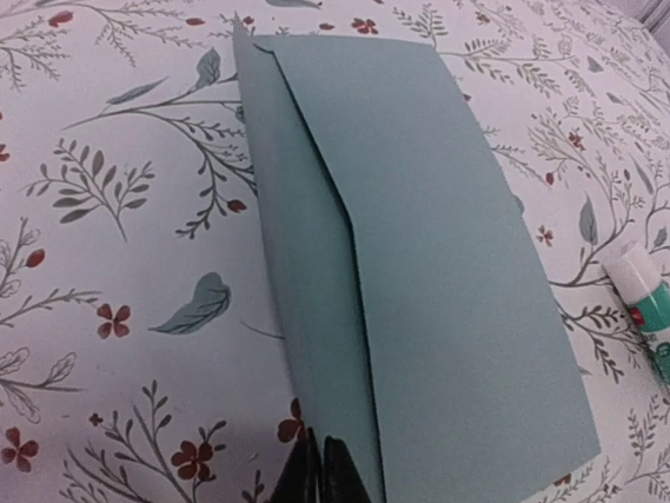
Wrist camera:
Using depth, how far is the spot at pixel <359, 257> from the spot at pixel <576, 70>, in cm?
25.5cm.
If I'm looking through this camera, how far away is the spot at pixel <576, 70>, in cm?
25.3cm.
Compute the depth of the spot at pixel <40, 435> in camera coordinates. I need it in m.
0.091m.
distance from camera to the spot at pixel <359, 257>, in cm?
14.3cm.
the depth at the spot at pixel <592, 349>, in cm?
15.1cm.
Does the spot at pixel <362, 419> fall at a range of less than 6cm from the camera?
No.
